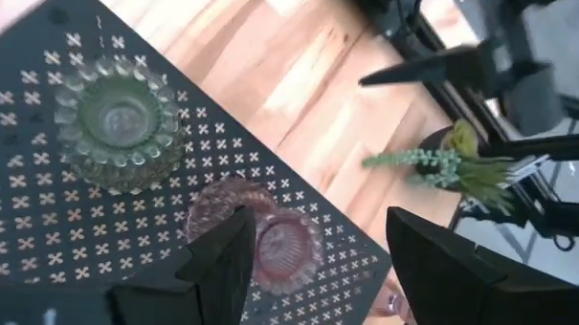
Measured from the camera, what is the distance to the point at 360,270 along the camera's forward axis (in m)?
0.266

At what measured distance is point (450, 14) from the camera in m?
0.555

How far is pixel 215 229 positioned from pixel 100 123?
6.2 cm

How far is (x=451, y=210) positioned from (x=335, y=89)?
306 mm

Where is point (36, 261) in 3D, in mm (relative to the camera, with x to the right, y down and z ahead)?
(-139, 54, 170)

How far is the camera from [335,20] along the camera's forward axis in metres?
0.438

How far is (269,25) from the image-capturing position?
39.2cm

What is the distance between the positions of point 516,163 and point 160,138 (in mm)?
480

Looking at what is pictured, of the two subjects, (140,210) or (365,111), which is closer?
(140,210)

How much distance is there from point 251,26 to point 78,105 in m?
0.312

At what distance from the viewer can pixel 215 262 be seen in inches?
2.61

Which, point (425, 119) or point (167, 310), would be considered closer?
point (167, 310)

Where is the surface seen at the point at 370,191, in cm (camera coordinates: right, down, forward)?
(12.0, 4.3, 45.3)

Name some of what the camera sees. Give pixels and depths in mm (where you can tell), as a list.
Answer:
- pinkish holder (275, 242): 145 mm
- pale green glass holder (119, 119)

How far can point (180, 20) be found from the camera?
1.132 ft

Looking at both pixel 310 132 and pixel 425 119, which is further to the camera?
pixel 425 119

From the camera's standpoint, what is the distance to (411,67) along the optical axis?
0.607ft

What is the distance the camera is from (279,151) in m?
0.392
